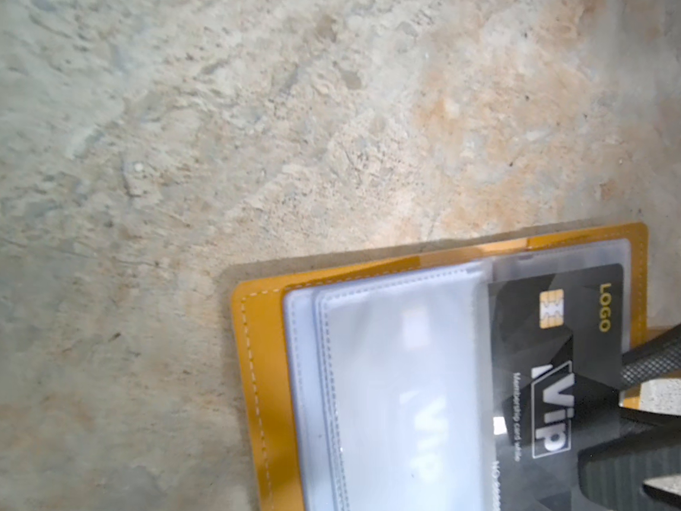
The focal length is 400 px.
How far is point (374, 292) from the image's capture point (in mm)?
112

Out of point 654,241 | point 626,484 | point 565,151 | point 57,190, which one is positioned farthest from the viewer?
point 654,241

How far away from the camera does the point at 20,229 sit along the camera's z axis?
8.4 centimetres

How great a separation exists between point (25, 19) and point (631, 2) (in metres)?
0.185

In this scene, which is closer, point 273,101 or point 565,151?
point 273,101

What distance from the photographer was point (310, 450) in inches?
4.16

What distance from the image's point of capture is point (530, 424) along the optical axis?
0.127 meters

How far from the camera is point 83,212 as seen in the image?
0.088 m

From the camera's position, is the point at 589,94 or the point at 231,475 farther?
the point at 589,94

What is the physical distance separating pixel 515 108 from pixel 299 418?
0.370 ft

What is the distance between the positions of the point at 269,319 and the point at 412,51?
8.1cm

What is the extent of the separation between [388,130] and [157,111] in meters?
0.060

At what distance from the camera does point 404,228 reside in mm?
120

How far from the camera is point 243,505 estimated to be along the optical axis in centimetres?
10.1

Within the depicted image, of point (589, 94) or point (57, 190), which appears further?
point (589, 94)

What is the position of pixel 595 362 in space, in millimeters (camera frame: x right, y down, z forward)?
(87, 35, 134)

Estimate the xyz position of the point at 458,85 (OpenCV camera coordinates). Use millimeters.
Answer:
(35, -47, 127)

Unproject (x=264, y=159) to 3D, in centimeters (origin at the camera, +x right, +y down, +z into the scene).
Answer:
(-1.9, -2.2, 10.4)

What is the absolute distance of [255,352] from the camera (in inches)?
4.01

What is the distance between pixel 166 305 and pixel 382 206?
0.063 metres

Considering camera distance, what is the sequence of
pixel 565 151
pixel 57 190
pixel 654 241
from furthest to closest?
1. pixel 654 241
2. pixel 565 151
3. pixel 57 190

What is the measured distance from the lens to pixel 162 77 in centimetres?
9.5

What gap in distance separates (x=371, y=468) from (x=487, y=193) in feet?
0.288
